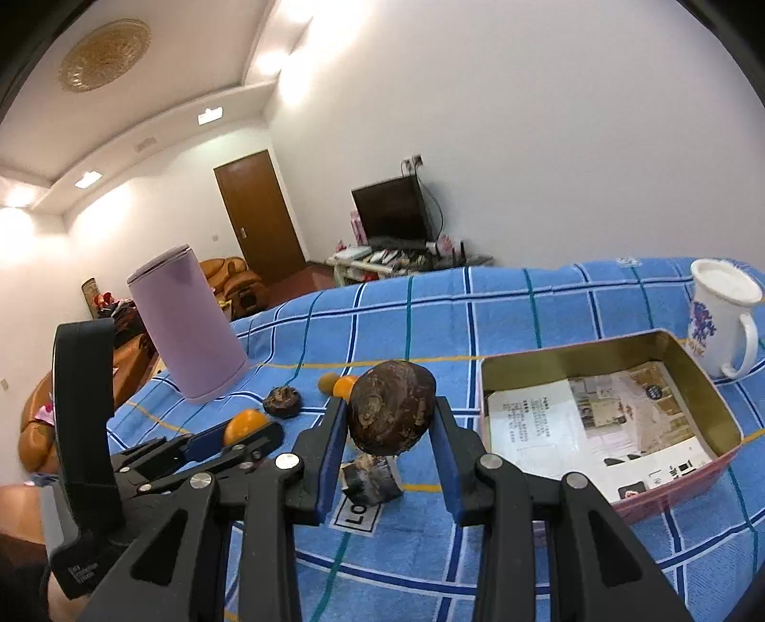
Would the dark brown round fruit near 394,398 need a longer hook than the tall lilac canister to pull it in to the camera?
no
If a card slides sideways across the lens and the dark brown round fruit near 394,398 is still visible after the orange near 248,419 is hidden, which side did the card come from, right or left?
left
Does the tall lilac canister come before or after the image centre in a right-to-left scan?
after
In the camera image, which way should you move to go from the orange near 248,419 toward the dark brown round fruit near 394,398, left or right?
right
